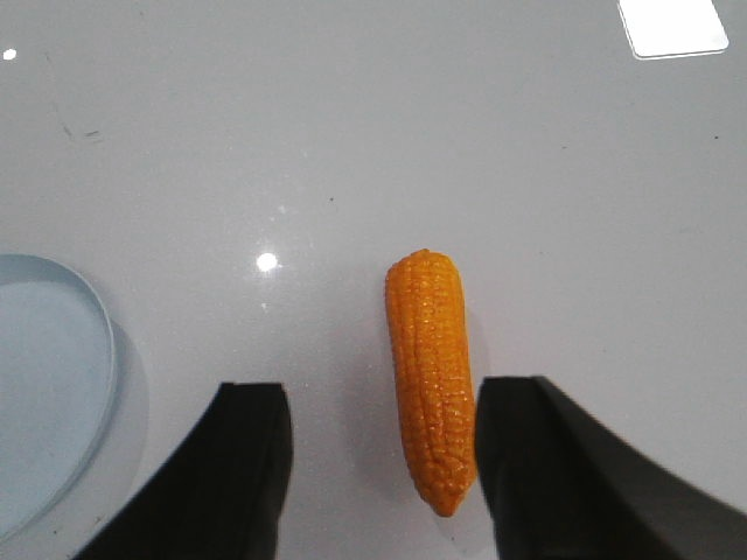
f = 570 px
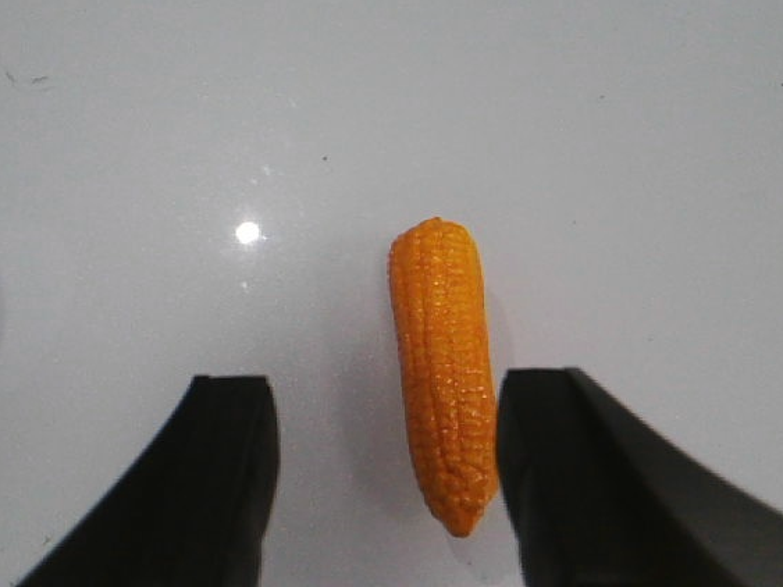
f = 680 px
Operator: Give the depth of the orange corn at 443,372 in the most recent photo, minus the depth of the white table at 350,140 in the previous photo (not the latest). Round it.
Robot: -13cm
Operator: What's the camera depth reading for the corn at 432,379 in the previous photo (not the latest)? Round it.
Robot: 28cm
